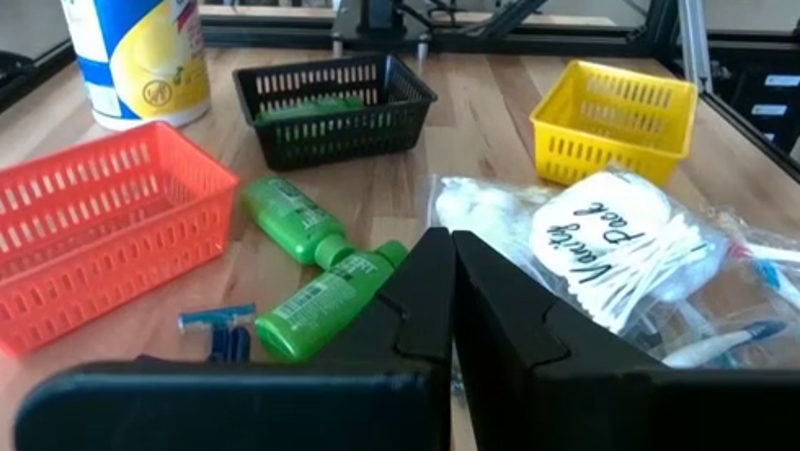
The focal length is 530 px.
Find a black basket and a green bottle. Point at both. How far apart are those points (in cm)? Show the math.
Black basket: at (377, 128), depth: about 44.9 cm
Green bottle: at (297, 224), depth: about 34.7 cm
Difference in the image plane: about 8.6 cm
Depth difference = 44.9 - 34.7 = 10.2 cm
Total distance = sqrt(difference in the image plane^2 + depth difference^2) = sqrt(8.6^2 + 10.2^2) = 13.3 cm
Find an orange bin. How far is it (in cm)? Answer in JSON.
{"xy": [56, 237], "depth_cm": 35.6}
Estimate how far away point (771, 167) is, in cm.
47.4
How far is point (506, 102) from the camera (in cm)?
57.7
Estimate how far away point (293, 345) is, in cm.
26.8
